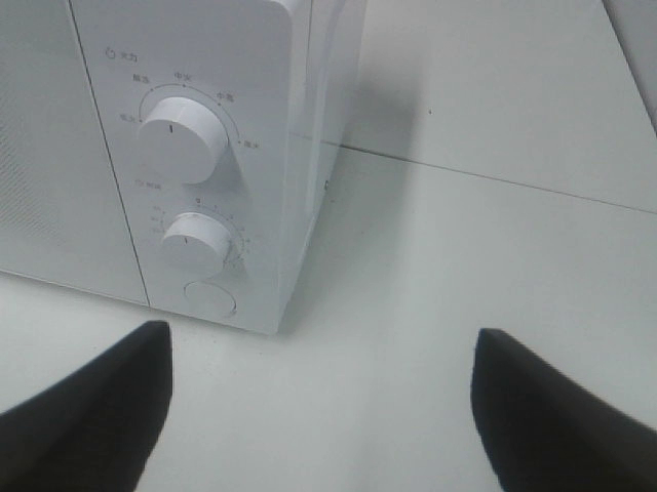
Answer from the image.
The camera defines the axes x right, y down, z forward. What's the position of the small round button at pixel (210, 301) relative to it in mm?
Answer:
(-77, 48, 333)
